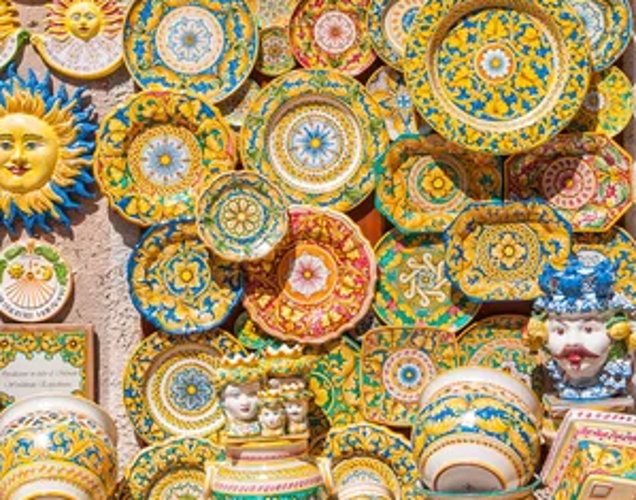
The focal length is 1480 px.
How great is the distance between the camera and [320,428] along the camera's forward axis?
17.3 ft

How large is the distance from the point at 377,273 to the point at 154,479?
104cm

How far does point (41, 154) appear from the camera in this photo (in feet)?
17.4

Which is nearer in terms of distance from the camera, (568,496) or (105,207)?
(568,496)

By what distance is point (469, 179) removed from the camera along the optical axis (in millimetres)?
5264

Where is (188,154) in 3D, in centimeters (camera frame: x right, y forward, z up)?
(-46, 528, 34)

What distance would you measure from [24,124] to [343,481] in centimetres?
167

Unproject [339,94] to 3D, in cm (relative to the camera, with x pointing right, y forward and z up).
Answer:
(7, 526, 55)

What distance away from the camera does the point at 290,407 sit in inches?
185

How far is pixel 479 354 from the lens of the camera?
5.21 m

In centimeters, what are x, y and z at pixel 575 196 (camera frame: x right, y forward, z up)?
(91, 520, 19)

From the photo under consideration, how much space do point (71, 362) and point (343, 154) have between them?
3.95 ft

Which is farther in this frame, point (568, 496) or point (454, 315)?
point (454, 315)

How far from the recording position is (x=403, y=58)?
16.9 ft

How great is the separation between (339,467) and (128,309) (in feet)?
3.07

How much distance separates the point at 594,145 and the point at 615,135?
0.30ft

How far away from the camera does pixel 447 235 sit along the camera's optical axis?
17.0ft

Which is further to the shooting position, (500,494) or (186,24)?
(186,24)

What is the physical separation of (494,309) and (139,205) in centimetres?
131

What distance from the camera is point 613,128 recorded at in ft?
17.0

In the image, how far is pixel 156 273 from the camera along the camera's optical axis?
526 cm
